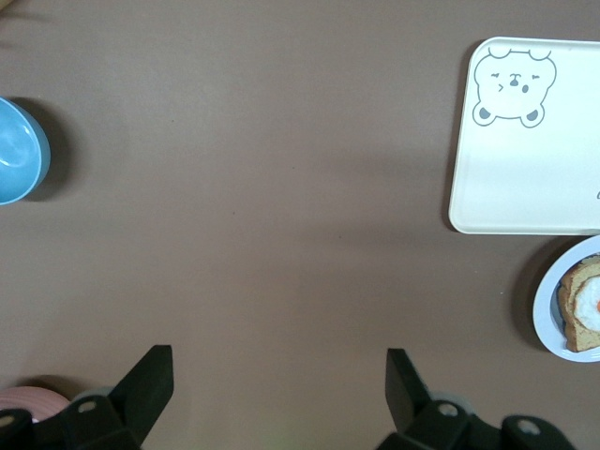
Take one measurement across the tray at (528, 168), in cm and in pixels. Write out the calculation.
Physical size ≈ 27.1 cm
Edge pixels: (524, 234), (526, 40)
Size in pixels = √((526 − 524)² + (234 − 40)²) = 194 px
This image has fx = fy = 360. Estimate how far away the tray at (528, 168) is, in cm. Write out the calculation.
Distance from the camera = focal length × physical size ÷ size in pixels = 360 × 27.1 ÷ 194 = 50.3 cm
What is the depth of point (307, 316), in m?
0.567
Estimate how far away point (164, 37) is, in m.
0.454
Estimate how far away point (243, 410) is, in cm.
60.5
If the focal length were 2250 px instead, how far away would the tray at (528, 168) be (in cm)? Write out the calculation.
Distance from the camera = focal length × physical size ÷ size in pixels = 2250 × 27.1 ÷ 194 = 314.3 cm
